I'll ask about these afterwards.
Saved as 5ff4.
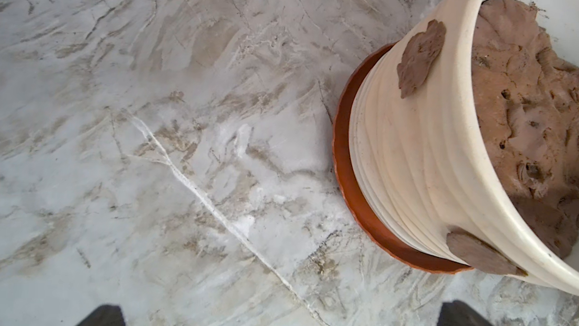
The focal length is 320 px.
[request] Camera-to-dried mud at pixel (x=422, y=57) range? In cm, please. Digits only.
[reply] 18.1
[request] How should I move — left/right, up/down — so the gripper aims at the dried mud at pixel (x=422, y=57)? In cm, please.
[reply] right 7.8, up 4.4
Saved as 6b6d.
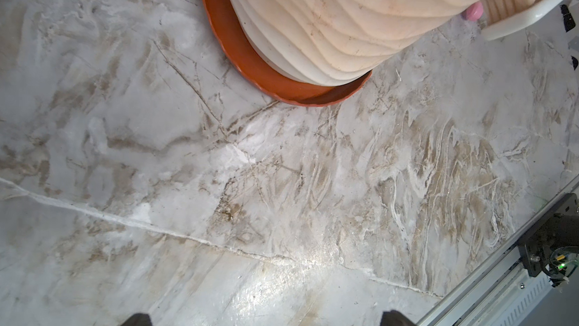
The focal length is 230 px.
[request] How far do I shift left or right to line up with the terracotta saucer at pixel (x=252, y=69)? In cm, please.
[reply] left 1.6
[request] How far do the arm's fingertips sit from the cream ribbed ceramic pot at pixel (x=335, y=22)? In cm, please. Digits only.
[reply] 17.7
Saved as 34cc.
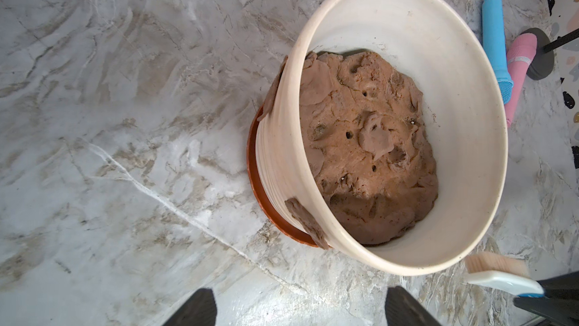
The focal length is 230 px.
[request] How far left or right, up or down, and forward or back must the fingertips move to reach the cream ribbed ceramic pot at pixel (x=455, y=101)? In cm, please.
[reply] right 15.4, up 4.4, forward 17.0
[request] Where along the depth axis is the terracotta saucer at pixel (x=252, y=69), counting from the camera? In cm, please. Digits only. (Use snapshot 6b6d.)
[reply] 23.8
